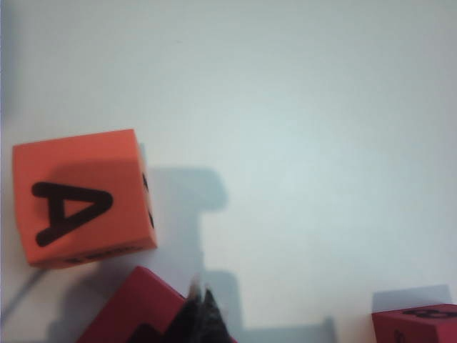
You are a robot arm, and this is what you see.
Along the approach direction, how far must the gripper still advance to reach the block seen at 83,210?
4.0 centimetres forward.
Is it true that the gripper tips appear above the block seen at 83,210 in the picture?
No.
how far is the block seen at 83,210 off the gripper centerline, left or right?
Maybe 5.2 centimetres left.
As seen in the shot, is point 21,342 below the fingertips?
Yes.
